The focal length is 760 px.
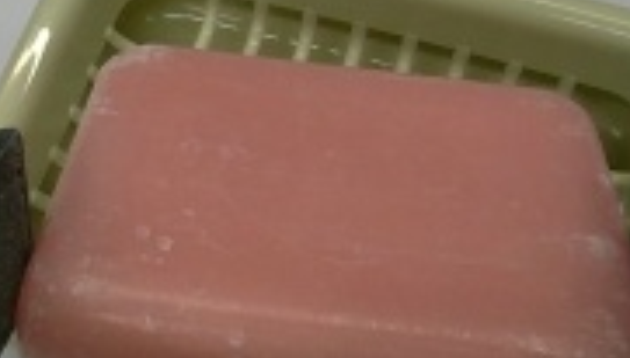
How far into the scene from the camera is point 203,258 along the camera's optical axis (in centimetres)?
8.2

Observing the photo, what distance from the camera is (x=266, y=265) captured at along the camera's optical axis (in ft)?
0.270

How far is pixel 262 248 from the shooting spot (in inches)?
3.29

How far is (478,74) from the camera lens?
0.143 metres

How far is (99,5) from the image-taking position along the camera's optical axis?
138mm

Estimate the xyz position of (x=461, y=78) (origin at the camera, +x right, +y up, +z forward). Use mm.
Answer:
(27, 19, 143)

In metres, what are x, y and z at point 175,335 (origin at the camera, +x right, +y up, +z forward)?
(-0.014, -0.016, 0.078)

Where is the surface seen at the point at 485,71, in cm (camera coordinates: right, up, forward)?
(3.1, 2.0, 14.2)

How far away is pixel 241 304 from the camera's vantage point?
3.12 inches

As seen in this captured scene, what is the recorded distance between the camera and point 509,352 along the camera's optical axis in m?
0.078

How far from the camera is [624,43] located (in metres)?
0.130

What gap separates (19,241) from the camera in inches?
3.49
